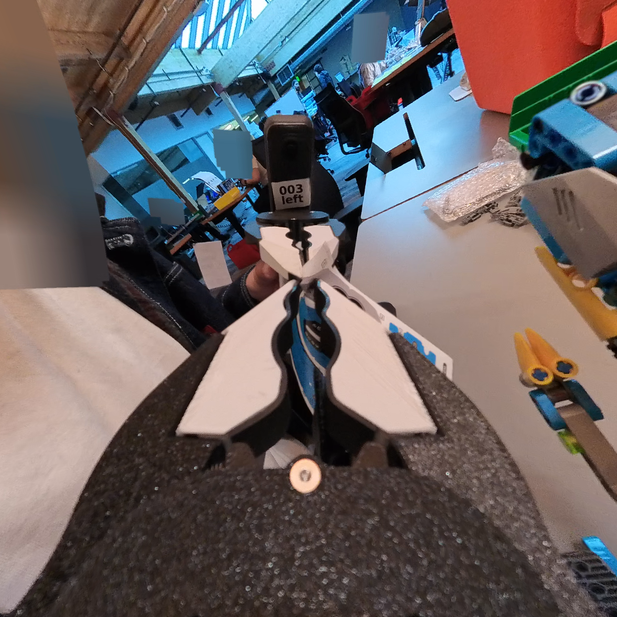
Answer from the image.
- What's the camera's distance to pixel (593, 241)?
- It's roughly 74 millimetres from the lens.
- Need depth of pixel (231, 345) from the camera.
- Estimated at 90 millimetres.
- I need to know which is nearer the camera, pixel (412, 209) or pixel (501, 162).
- Going with pixel (501, 162).
